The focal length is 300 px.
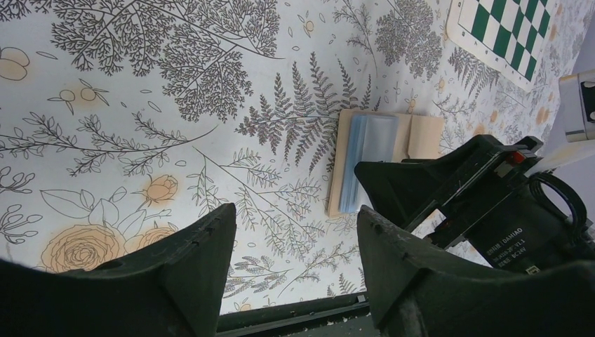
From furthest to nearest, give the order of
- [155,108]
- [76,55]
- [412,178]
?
[412,178] > [155,108] > [76,55]

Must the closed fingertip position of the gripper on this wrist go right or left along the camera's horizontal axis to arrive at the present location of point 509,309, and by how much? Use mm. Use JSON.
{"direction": "right", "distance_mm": 34}

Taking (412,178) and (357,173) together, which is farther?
(357,173)

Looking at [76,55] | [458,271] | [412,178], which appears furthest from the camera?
[412,178]

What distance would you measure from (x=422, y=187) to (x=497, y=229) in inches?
2.17

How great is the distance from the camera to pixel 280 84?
228mm

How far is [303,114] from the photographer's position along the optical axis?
248 mm

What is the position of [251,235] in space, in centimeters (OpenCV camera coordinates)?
(-3.9, 5.2, 24.7)

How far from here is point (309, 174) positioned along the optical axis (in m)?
0.27

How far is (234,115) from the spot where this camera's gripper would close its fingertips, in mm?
96

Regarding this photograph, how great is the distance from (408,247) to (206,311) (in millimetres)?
69

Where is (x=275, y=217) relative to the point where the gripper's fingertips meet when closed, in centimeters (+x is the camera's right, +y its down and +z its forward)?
(-1.8, 2.0, 10.8)

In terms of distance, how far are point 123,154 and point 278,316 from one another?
8.12 inches

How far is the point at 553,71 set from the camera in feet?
2.00

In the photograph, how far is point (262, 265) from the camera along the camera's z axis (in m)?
0.26

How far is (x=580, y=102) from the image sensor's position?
0.566 ft

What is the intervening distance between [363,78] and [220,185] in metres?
0.16

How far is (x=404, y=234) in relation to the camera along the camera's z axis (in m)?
0.10

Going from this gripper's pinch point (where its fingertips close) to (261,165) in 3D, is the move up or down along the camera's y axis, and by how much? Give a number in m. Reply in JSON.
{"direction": "up", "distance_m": 0.024}

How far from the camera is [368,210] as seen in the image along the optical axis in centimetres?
13.1

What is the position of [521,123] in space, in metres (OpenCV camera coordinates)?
(0.421, -0.090, 0.565)

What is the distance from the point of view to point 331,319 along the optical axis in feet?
1.14

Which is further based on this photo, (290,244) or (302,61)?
(290,244)

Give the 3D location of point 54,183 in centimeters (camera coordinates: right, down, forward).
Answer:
(-13.0, 0.6, 15.9)

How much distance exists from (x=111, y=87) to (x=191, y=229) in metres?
0.11

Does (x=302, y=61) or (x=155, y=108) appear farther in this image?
(x=302, y=61)

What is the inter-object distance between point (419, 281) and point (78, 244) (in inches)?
7.36
